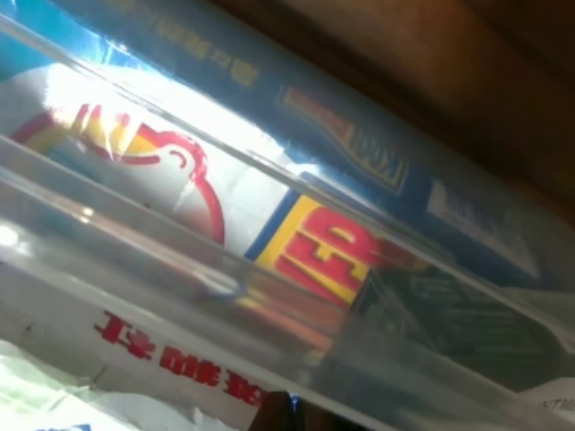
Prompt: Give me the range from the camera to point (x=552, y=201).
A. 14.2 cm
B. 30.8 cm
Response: A

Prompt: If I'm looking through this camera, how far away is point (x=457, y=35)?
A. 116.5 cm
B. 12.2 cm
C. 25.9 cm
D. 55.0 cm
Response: B

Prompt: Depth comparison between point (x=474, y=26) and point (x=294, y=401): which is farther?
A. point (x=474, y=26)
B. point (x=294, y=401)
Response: A

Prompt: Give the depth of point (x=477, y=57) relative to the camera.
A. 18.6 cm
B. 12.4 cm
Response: B

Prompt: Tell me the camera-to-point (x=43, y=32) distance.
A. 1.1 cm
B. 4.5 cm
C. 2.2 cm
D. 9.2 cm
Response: D

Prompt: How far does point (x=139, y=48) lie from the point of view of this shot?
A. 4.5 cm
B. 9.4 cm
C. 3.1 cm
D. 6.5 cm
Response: B

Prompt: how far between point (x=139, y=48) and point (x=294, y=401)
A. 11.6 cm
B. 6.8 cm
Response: B

